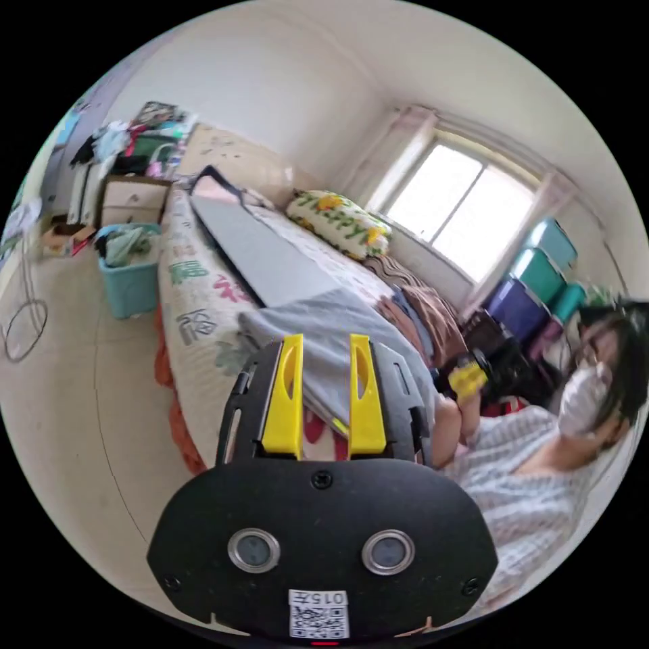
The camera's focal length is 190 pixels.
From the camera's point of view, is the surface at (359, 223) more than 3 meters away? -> No
